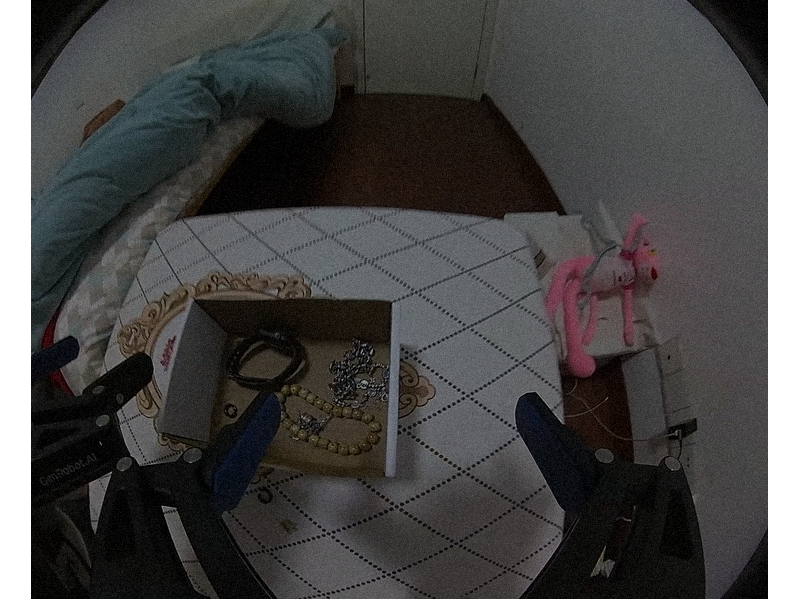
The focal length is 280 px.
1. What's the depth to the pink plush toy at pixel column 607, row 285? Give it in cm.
55.1cm
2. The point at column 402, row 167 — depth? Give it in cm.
110.7cm
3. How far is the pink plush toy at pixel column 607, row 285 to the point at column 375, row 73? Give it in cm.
197.2cm
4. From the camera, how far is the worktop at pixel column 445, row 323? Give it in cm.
27.2cm
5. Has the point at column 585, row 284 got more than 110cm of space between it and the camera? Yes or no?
no
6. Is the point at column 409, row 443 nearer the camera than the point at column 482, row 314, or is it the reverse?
the point at column 409, row 443
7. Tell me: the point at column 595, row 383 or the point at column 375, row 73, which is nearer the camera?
the point at column 595, row 383
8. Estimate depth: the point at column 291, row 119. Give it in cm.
76.1cm
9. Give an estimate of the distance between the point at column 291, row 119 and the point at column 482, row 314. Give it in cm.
93.7cm
